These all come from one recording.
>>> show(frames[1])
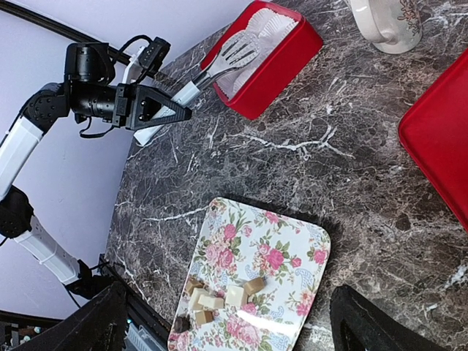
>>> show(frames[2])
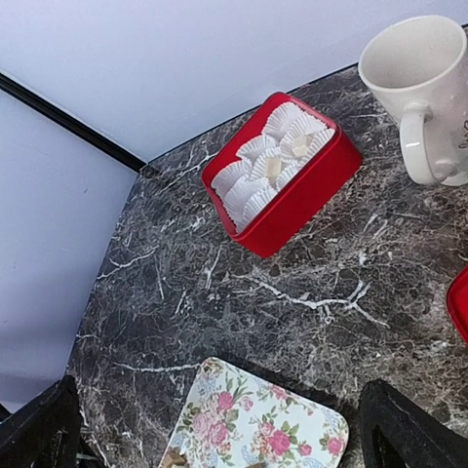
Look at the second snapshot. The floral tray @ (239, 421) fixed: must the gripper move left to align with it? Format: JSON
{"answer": false}
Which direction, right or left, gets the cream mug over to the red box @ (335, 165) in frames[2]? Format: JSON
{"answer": "left"}
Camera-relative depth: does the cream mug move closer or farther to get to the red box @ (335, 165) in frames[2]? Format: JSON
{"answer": "farther"}
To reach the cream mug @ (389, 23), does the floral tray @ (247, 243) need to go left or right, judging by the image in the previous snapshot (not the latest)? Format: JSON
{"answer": "right"}
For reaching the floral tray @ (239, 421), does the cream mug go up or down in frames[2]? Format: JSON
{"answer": "down"}
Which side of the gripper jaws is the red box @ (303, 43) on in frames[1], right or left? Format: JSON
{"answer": "right"}
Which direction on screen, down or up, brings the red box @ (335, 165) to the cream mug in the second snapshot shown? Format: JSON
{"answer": "up"}
